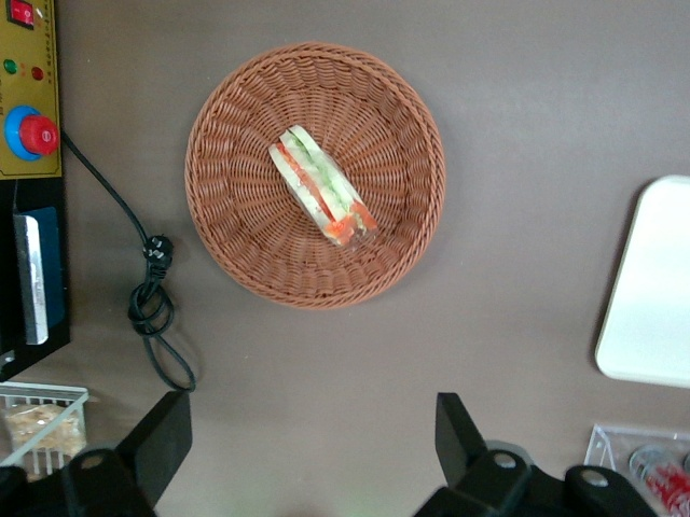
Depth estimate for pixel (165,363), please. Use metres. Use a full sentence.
The z-distance from the camera to pixel (165,363) is 0.589 metres.
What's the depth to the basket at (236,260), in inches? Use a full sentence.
From the lens, the basket at (236,260) is about 19.7 inches away.
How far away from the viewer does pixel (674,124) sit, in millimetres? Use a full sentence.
From the lens, pixel (674,124) is about 480 millimetres away.
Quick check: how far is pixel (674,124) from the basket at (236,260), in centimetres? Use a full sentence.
The straight-line distance between pixel (674,124) and the basket at (236,260) is 53.4 centimetres.
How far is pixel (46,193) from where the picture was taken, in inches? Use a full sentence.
Pixel (46,193) lies at roughly 19.5 inches from the camera.
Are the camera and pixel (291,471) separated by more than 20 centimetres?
Yes
